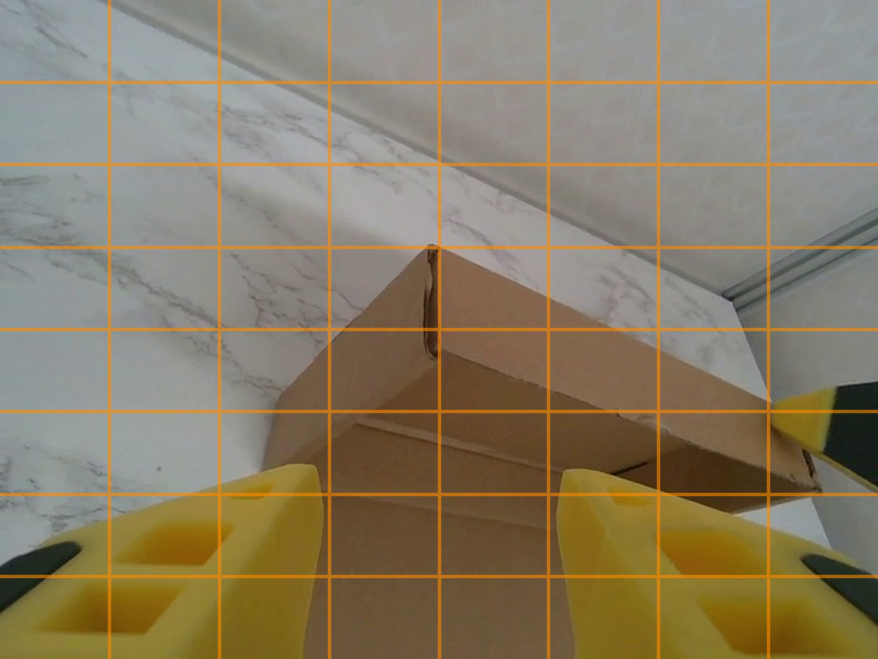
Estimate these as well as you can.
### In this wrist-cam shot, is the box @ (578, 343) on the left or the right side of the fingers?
right

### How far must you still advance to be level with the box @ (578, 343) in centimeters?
13.6 centimeters

